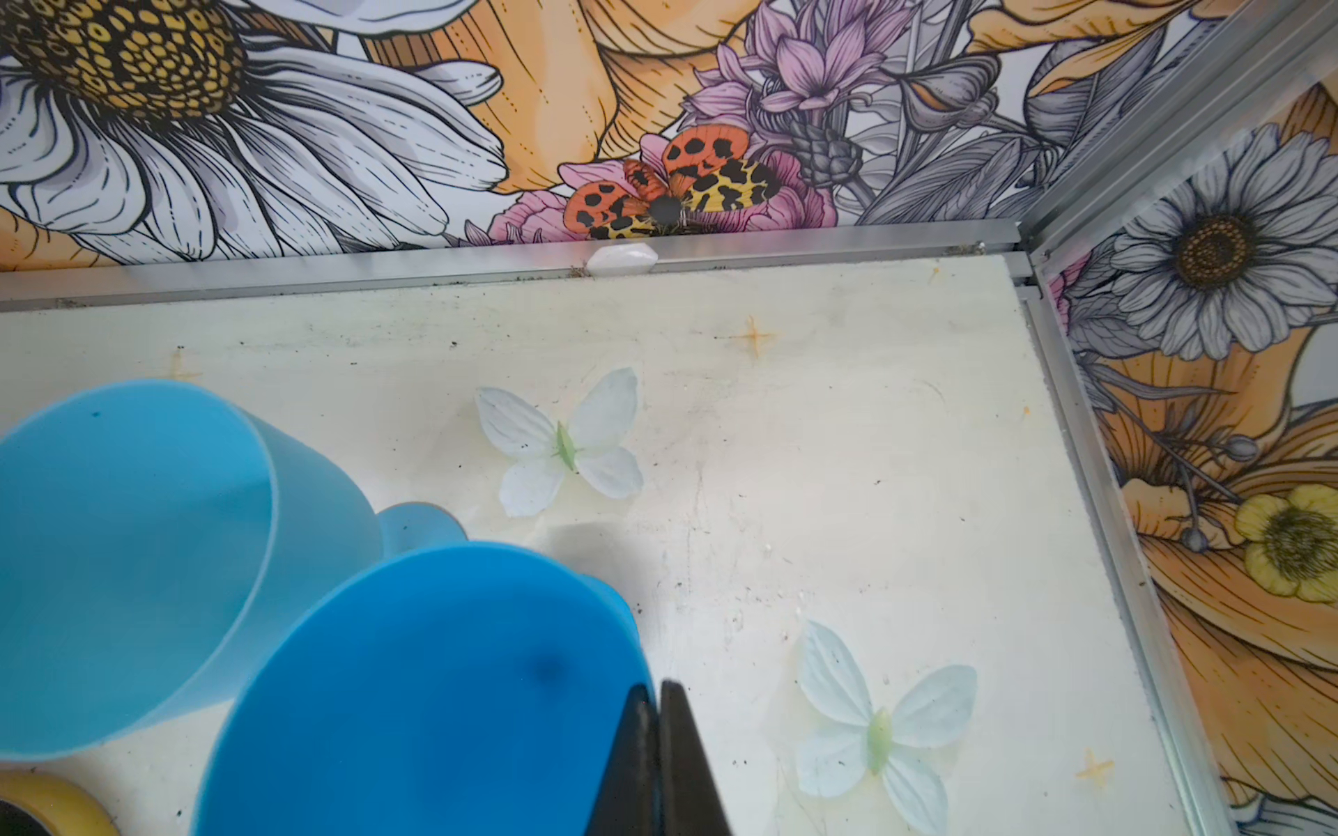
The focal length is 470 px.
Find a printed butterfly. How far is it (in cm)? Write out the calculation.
Pixel: (718, 181)
Endpoints: (563, 216), (745, 159)
Size in pixels = √((745 − 563)² + (216 − 159)²) = 191 px
True size ≈ 13.0 cm
Distance from the camera = focal length × true size / size in pixels = 470 × 13.0 / 191 = 32.0 cm
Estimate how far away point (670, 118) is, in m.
0.274
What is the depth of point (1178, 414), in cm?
32.0
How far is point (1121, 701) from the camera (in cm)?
27.5
